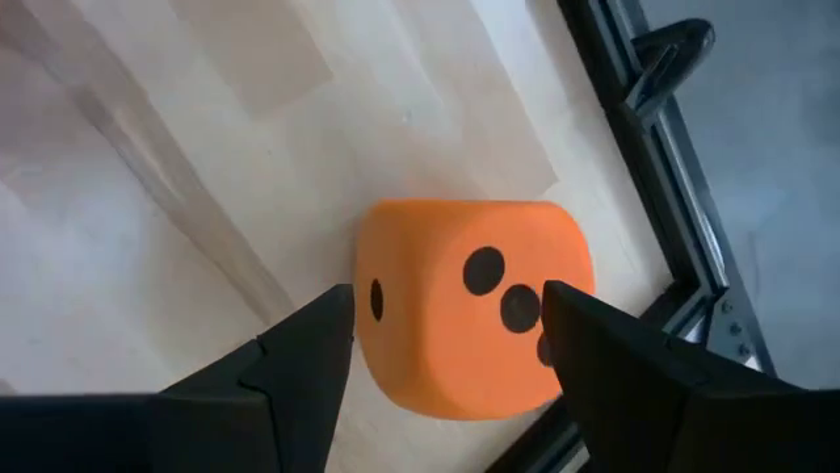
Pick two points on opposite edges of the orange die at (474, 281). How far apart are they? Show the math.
Actual span ≈ 7.7 cm
Edges: (471, 419), (476, 202)
Span in pixels = √((476 − 471)² + (419 − 202)²) = 217 px
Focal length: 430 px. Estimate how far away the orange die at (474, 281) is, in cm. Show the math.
Depth = focal length × actual span ÷ span in pixels = 430 × 7.7 ÷ 217 = 15.3 cm
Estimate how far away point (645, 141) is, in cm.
25.7
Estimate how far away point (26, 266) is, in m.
0.161
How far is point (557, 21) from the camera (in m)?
0.249
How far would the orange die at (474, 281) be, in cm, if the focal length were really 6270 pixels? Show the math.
Depth = focal length × actual span ÷ span in pixels = 6270 × 7.7 ÷ 217 = 222.5 cm
